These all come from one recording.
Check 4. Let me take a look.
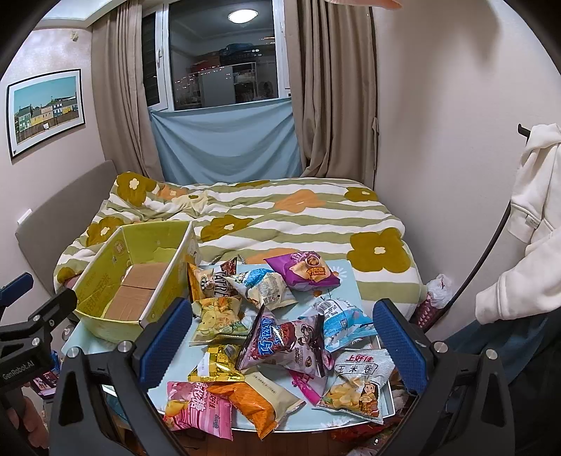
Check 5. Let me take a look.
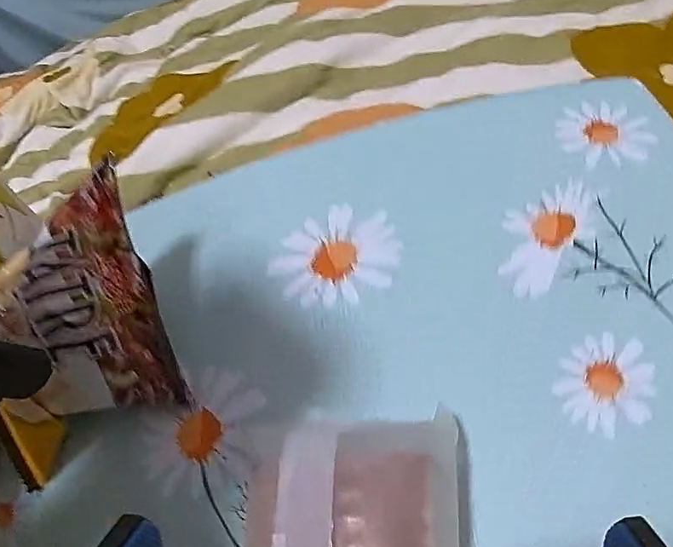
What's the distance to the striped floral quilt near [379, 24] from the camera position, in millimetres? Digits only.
696
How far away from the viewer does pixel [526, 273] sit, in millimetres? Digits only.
199
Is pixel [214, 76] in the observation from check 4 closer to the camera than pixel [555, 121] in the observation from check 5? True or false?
false
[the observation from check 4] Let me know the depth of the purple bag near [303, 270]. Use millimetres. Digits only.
427
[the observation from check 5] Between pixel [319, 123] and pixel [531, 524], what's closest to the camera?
pixel [531, 524]
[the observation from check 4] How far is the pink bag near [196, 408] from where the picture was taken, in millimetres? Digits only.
201
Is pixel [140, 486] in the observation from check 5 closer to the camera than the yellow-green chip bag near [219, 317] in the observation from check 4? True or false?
true
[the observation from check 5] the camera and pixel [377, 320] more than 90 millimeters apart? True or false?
true
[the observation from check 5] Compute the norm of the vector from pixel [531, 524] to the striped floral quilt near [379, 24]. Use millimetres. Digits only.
708
